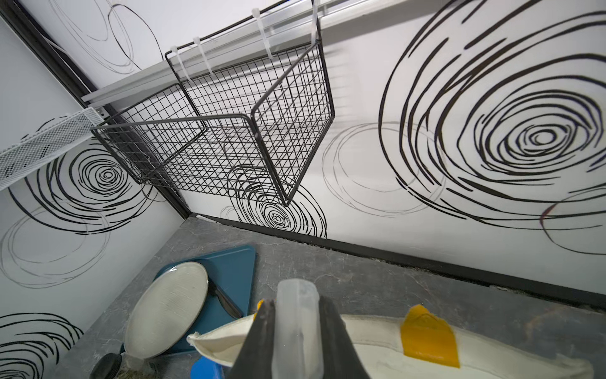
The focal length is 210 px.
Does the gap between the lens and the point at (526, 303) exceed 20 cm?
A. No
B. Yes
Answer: B. Yes
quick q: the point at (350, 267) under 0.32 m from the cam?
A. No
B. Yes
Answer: A. No
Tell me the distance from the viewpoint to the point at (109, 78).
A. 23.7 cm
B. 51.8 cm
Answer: B. 51.8 cm
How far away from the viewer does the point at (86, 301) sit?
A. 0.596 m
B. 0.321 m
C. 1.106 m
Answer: A. 0.596 m
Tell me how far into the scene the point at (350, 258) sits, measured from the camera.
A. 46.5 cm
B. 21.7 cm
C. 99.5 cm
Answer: A. 46.5 cm
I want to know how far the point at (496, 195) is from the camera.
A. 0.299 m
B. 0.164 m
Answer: A. 0.299 m
